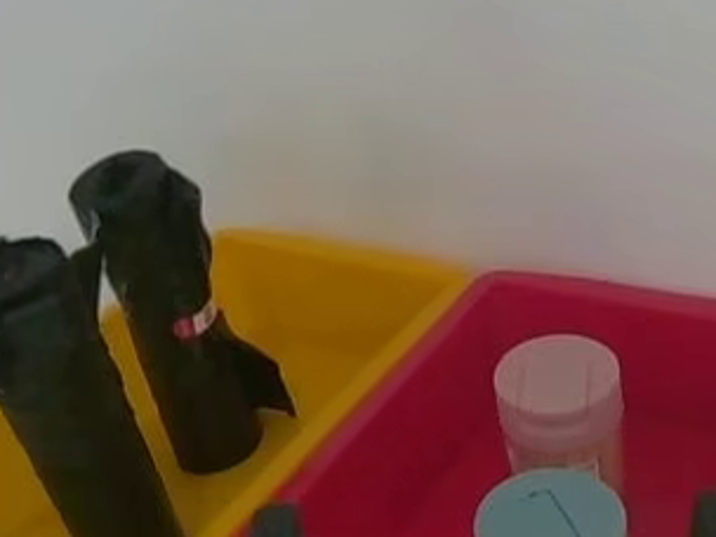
> Looking at this photo, what's the depth of the point at (554, 500)?
About 0.297 m
> In this picture, how far from the camera is the point at (67, 93)?
About 0.619 m
> From the camera, how far is the point at (60, 286)?
About 0.338 m
> Estimate, in the real 3D scene, the distance from the point at (177, 156) to the point at (554, 500).
About 0.363 m
> So is the point at (458, 8) further from the camera than 0.2 m, would you say? True or false?
True
